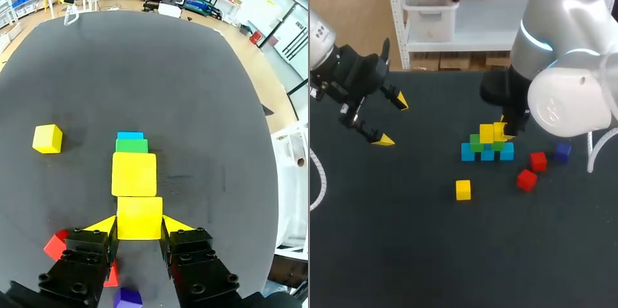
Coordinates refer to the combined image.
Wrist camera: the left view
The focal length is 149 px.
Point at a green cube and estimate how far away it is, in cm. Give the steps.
Pixel: (131, 145)
Edge pixels: (115, 144), (147, 146)
Span in pixels = √((147 - 115)² + (146 - 144)²) = 32 px
Real span ≈ 2.9 cm
Depth = focal length × real span / span in pixels = 149 × 2.9 / 32 = 13.5 cm
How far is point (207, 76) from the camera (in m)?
0.250
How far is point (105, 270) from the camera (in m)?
0.063
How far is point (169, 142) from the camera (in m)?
0.203
